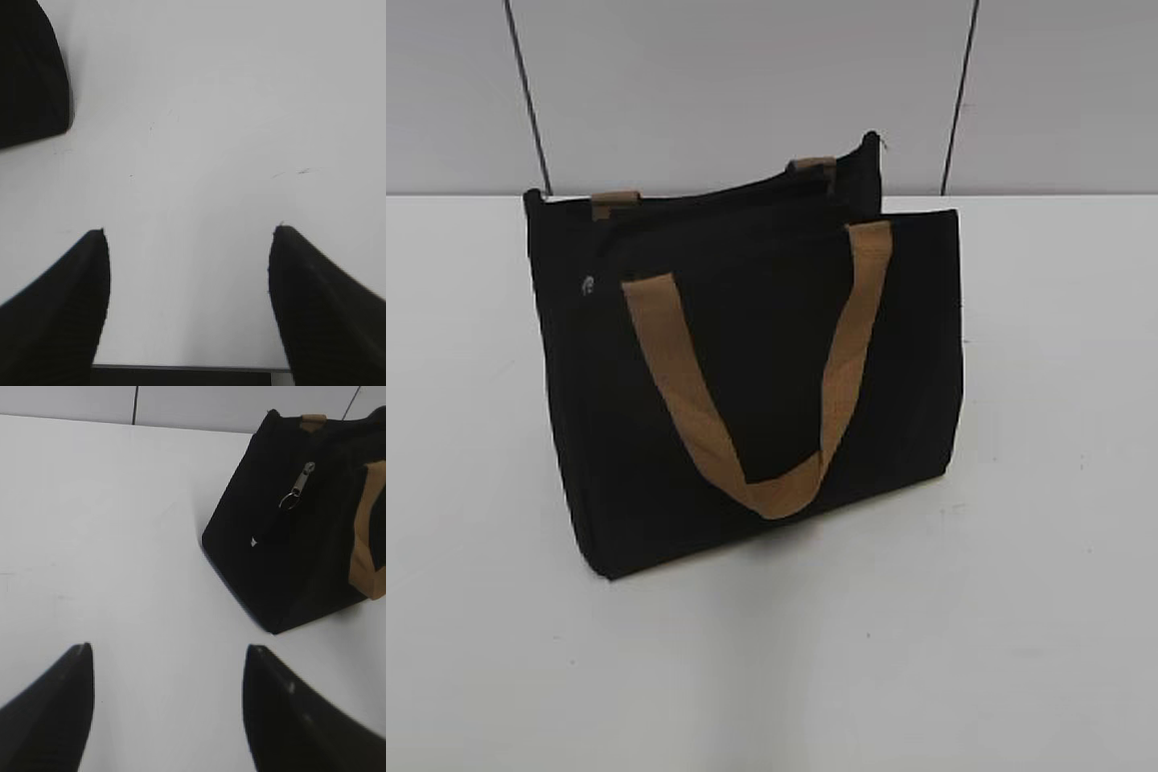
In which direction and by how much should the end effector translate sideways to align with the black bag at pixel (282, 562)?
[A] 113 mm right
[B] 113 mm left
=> [A] 113 mm right
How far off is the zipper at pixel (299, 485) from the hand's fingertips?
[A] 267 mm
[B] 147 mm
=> [A] 267 mm
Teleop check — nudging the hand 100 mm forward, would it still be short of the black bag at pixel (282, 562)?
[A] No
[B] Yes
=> [B] Yes
